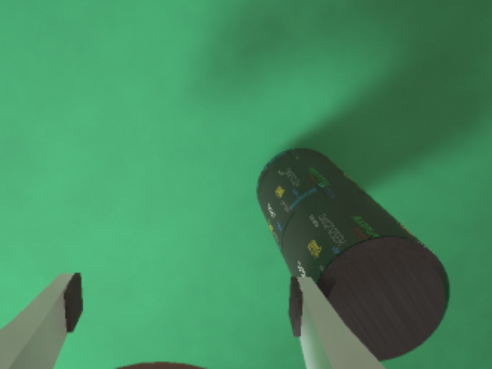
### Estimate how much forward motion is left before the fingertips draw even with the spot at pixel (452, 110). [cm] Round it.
14 centimeters

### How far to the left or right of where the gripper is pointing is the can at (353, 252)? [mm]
Right 61 millimeters

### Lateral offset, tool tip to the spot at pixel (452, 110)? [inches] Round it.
Right 6 inches

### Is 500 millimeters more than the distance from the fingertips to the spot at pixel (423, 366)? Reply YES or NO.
YES

